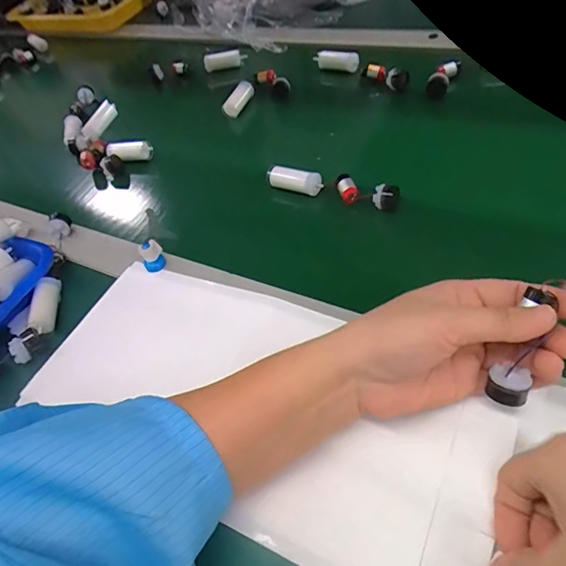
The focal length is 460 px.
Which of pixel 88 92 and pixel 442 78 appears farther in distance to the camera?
pixel 88 92

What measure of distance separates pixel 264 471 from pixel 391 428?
78mm

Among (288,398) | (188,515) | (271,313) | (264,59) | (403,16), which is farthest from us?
(403,16)

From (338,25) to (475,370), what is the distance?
0.59 metres

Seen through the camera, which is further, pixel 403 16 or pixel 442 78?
pixel 403 16

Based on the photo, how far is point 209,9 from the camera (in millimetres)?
725

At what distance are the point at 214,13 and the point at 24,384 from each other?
632mm

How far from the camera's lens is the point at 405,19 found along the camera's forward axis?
0.85 metres

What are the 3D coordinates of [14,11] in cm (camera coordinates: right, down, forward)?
(-53.6, -54.2, 92.6)

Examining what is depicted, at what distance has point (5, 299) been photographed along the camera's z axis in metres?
0.38

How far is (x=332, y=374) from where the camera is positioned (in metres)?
0.25

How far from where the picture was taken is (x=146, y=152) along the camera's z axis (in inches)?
21.31

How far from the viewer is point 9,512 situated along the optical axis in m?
0.21

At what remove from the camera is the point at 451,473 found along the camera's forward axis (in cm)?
25.3

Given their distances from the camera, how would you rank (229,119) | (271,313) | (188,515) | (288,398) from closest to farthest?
1. (188,515)
2. (288,398)
3. (271,313)
4. (229,119)

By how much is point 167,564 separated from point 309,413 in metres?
0.10

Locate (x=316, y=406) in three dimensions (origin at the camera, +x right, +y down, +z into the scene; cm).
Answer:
(1.8, 6.8, 25.4)

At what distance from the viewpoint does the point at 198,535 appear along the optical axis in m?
0.23

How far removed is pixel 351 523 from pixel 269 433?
2.62 inches

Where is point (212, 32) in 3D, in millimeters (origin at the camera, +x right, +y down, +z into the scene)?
(-114, -405, 751)

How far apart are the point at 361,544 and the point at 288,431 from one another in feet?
0.23

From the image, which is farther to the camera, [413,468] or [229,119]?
[229,119]

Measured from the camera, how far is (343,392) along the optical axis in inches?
10.03
